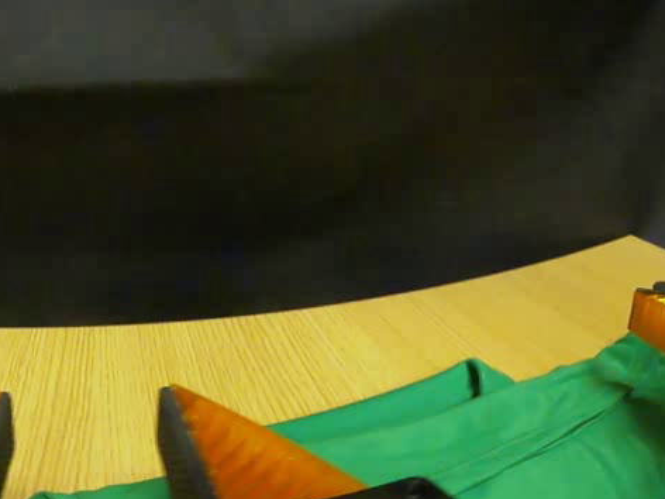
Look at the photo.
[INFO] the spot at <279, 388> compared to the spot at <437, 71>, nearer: The spot at <279, 388>.
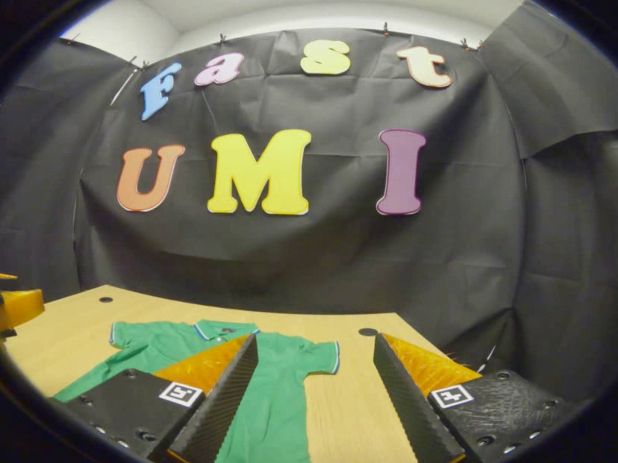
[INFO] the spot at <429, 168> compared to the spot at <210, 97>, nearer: The spot at <429, 168>.
